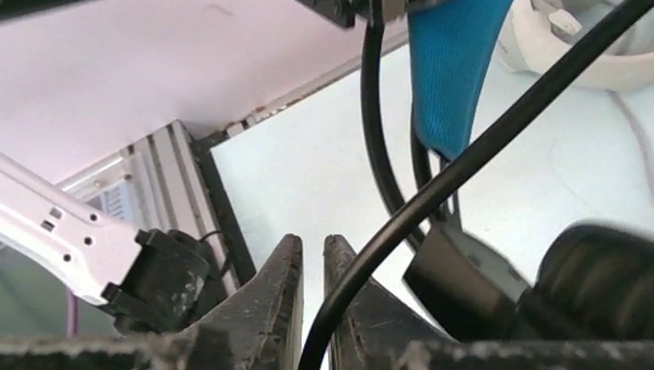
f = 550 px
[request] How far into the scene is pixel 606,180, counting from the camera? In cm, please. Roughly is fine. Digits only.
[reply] 51
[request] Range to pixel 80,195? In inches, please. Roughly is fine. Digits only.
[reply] 28
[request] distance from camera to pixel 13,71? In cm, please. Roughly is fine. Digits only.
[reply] 61
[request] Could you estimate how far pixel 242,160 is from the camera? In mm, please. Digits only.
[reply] 660
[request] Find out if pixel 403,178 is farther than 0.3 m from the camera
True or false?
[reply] True
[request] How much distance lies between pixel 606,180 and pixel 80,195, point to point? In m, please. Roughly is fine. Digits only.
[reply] 0.61
